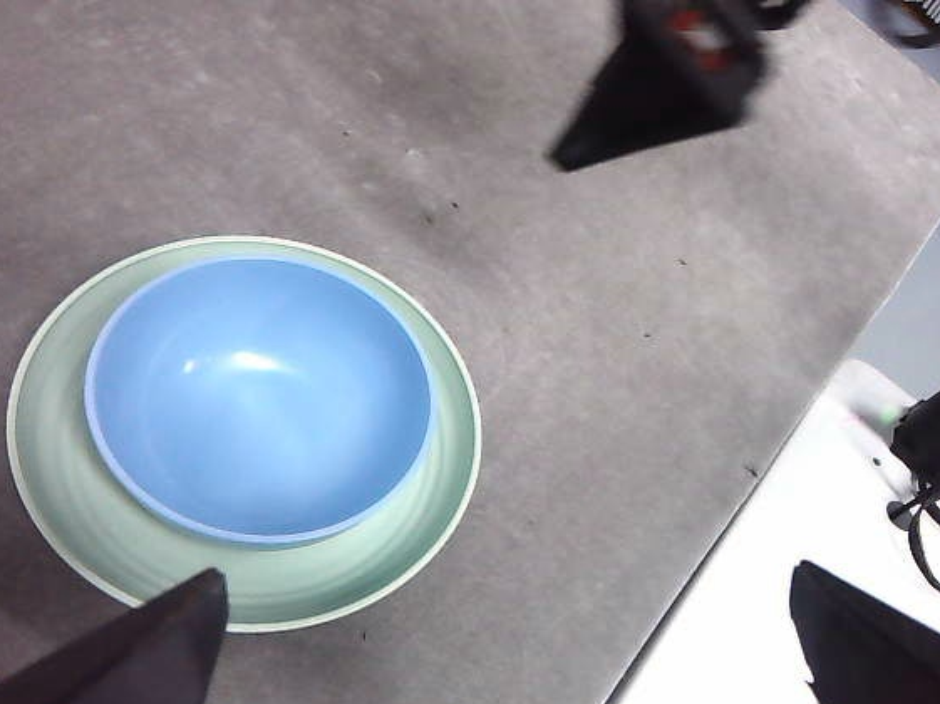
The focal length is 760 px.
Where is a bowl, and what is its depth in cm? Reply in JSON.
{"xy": [257, 393], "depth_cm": 36.7}
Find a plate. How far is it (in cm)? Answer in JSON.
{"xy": [439, 453], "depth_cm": 37.8}
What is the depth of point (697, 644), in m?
0.391
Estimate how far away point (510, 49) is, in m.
0.599
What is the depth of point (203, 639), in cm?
11.4
